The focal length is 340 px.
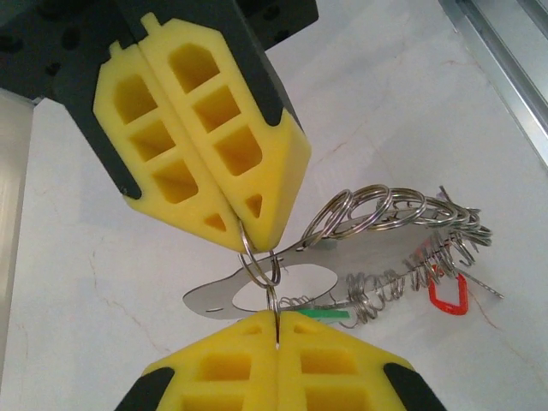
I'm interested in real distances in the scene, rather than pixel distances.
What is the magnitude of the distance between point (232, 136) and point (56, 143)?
2.136ft

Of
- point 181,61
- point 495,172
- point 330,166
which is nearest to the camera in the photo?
point 181,61

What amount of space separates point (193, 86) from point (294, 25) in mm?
63

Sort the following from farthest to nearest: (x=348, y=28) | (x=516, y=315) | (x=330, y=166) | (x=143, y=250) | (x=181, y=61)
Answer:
1. (x=143, y=250)
2. (x=348, y=28)
3. (x=330, y=166)
4. (x=516, y=315)
5. (x=181, y=61)

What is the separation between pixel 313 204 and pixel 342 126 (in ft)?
0.239

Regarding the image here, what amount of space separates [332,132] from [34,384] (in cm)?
50.1

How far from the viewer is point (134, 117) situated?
0.298 ft

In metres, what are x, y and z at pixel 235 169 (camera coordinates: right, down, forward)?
(-0.010, -0.009, 0.089)

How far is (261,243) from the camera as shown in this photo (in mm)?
91

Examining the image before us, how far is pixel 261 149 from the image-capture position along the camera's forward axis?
8.4 centimetres

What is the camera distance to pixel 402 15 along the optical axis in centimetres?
29.0

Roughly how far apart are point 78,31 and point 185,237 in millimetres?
291

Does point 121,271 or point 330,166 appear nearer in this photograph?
point 330,166

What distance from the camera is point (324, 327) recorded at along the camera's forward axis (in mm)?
80

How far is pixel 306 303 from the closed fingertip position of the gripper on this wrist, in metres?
0.164

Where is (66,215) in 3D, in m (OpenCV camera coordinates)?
(-0.322, 0.016, 0.516)

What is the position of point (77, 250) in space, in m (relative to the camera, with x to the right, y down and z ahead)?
(-0.279, 0.064, 0.472)

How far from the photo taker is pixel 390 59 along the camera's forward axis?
28.5 cm

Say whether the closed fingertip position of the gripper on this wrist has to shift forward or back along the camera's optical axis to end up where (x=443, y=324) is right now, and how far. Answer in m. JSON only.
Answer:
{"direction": "forward", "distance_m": 0.122}

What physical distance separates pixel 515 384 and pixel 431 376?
0.044m

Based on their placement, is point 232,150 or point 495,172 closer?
point 232,150

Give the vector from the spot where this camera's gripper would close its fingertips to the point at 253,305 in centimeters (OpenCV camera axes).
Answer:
(-2.0, 5.3, 20.1)

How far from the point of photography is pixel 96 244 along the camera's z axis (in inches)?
17.76

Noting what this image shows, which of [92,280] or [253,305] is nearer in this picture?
[253,305]

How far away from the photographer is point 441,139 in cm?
24.6

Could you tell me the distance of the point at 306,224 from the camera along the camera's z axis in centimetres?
28.8

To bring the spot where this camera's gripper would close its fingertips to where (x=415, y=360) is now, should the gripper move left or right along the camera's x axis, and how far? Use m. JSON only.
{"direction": "right", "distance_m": 0.091}
